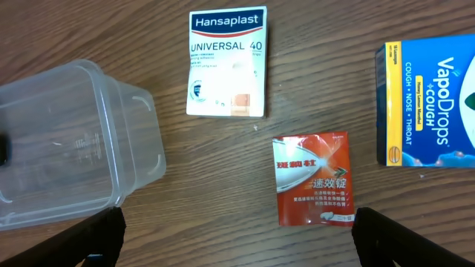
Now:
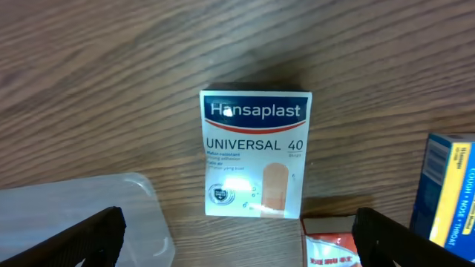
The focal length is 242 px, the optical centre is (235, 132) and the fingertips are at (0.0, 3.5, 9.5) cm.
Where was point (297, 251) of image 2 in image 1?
[271, 178]
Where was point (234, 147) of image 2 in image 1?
[210, 48]
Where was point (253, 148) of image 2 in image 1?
[224, 49]
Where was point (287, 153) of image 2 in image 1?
[249, 52]
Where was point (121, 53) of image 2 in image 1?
[146, 9]
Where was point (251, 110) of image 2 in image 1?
[223, 21]
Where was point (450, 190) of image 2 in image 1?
[393, 85]
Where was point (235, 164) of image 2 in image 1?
[210, 62]
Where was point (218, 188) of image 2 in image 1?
[197, 85]
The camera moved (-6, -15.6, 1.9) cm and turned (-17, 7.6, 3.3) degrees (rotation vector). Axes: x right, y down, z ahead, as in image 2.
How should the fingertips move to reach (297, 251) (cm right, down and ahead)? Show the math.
Match in image 1: (271, 178)
Lens distortion: small
With the camera's turn undone = (271, 178) rotated by (17, -7.6, -3.3) degrees = (239, 104)
Parallax in y = 104 - 251 = -147 px
Pixels from centre = 104 - 132 = -28 px
Depth = (focal length * move down - pixels from centre * move ahead) / parallax = (242 * (-15.6) - (-28) * 1.9) / (-147) = (-3775.2 - (-53.2)) / (-147) = -3722 / (-147) = 25.3 cm
Right of the camera = (x - centre x) * depth / focal length = (297 - 235) * 25.3 / 242 = 6.5 cm
Down from the camera = (y - centre y) * depth / focal length = (251 - 132) * 25.3 / 242 = 12.4 cm
Offset = (right, down, depth) - fingertips = (6.5, 12.4, 25.3) - (0.0, 3.5, 9.5) = (6.5, 8.9, 15.8) cm
Between the fingers? no
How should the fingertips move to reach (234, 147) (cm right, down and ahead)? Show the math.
Match in image 1: (210, 48)
Lens distortion: small
With the camera's turn undone = (210, 48) rotated by (17, -7.6, -3.3) degrees = (161, -46)
Parallax in y = -46 - 147 = -193 px
Pixels from centre = -46 - 132 = -178 px
Depth = (focal length * move down - pixels from centre * move ahead) / parallax = (242 * (-15.6) - (-178) * 1.9) / (-193) = (-3775.2 - (-338.2)) / (-193) = -3437 / (-193) = 17.8 cm
Right of the camera = (x - centre x) * depth / focal length = (234 - 235) * 17.8 / 242 = -0.1 cm
Down from the camera = (y - centre y) * depth / focal length = (147 - 132) * 17.8 / 242 = 1.1 cm
Offset = (right, down, depth) - fingertips = (-0.1, 1.1, 17.8) - (0.0, 3.5, 9.5) = (-0.1, -2.4, 8.3) cm
Between the fingers? no
